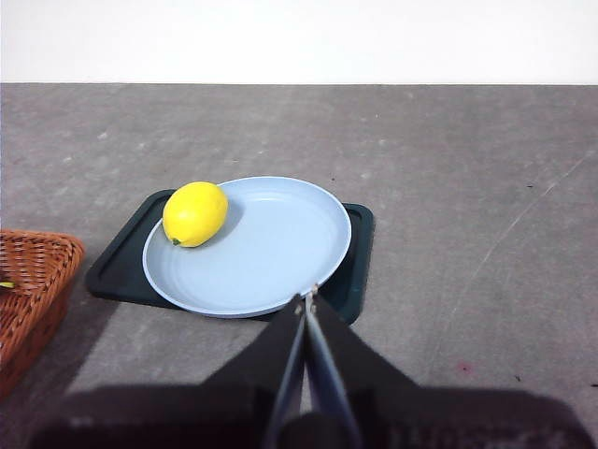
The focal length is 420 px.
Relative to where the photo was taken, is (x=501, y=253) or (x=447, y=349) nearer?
(x=447, y=349)

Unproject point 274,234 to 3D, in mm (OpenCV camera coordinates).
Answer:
(-34, 12, 437)

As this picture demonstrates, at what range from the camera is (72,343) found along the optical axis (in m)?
0.362

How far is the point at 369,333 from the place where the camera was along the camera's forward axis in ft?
1.147

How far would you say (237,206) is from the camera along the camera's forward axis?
473 millimetres

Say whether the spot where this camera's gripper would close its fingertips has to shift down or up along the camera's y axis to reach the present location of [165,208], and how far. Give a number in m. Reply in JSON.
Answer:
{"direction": "up", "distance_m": 0.041}

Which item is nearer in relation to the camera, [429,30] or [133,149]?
[133,149]

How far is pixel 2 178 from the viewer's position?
1.896ft

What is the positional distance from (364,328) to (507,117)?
1.389 ft

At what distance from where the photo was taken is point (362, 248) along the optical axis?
41.6cm

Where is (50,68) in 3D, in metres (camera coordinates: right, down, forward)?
(-0.497, -0.300, 0.822)

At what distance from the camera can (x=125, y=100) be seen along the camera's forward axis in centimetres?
74.8

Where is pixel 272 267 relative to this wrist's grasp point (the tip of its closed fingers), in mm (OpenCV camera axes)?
(-33, 16, 268)

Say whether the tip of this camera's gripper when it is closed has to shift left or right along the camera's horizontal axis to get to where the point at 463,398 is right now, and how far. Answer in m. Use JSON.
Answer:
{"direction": "right", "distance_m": 0.021}

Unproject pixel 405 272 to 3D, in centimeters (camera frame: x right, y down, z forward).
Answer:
(9.3, 4.7, 39.7)

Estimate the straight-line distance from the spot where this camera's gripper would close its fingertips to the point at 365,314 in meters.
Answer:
0.242

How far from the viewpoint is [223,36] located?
0.725 metres

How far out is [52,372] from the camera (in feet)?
1.124

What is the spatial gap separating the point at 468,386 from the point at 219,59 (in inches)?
26.13

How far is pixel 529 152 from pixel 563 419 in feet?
1.818

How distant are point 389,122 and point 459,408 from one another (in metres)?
0.603

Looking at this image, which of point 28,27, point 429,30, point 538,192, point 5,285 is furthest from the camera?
point 28,27

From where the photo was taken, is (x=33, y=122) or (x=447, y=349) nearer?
(x=447, y=349)

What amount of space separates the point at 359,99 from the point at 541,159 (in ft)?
0.954

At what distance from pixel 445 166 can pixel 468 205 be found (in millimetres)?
78

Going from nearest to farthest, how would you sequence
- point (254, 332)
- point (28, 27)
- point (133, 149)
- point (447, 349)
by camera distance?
point (447, 349) → point (254, 332) → point (133, 149) → point (28, 27)

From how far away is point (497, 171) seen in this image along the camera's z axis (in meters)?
0.510
